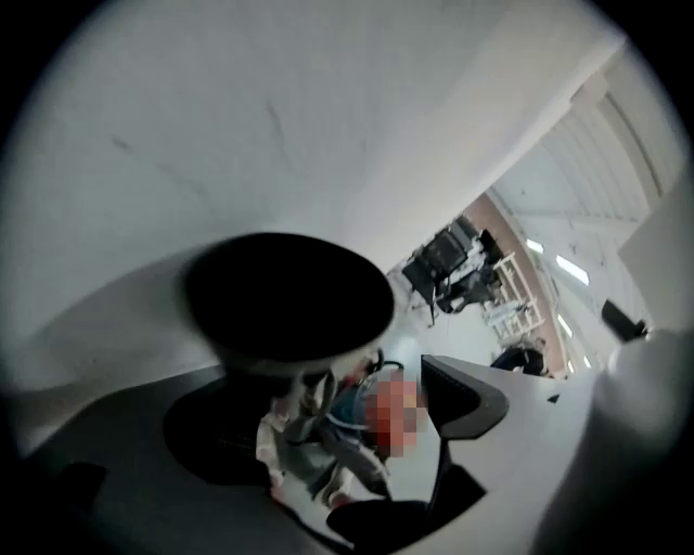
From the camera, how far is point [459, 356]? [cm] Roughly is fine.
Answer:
231 centimeters
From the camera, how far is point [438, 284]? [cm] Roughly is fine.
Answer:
192 centimeters
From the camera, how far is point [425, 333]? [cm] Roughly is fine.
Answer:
210 centimeters
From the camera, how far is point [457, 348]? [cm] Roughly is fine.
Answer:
237 centimeters
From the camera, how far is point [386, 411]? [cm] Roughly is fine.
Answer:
46 centimeters
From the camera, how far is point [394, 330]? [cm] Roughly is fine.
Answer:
139 centimeters
